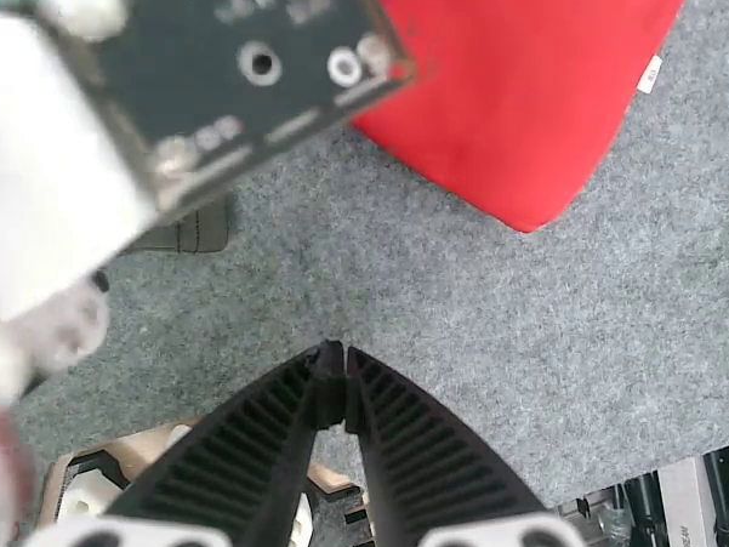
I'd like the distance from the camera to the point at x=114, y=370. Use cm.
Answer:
The depth is 22.6 centimetres.
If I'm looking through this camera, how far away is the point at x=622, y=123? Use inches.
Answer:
Maybe 9.7 inches.
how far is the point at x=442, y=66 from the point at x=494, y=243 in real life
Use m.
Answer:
It's about 0.083 metres.
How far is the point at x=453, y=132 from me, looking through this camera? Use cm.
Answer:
Close to 20.4 centimetres.
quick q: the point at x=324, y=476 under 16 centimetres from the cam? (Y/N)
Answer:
N.
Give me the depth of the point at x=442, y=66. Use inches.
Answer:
Estimated at 7.8 inches.
